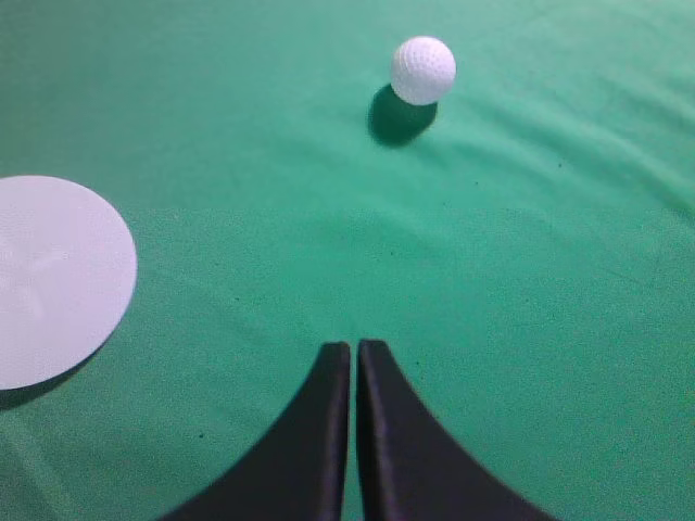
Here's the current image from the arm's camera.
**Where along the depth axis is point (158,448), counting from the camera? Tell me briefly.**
Somewhere near 27.1 cm.

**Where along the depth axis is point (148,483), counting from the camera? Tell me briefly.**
Somewhere near 26.6 cm.

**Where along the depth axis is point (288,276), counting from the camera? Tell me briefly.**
Somewhere near 30.2 cm.

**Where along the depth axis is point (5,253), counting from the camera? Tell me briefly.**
Somewhere near 29.4 cm.

